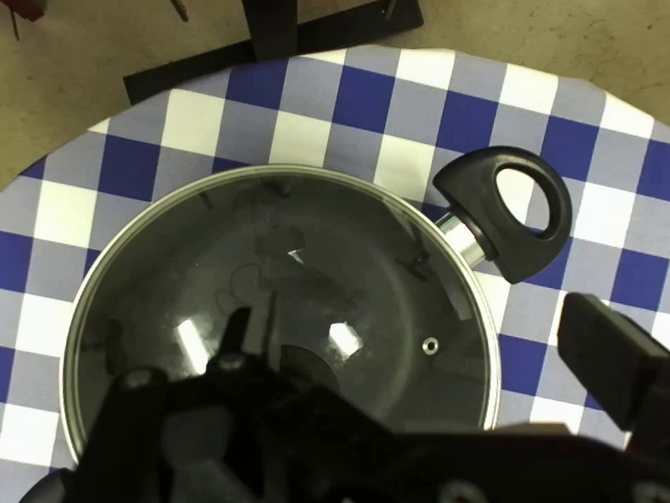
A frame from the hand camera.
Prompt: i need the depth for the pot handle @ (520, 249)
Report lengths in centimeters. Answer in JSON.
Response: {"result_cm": 28.8}

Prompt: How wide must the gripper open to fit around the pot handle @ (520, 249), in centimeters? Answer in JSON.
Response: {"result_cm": 5.6}

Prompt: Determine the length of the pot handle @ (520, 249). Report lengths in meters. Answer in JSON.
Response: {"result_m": 0.078}

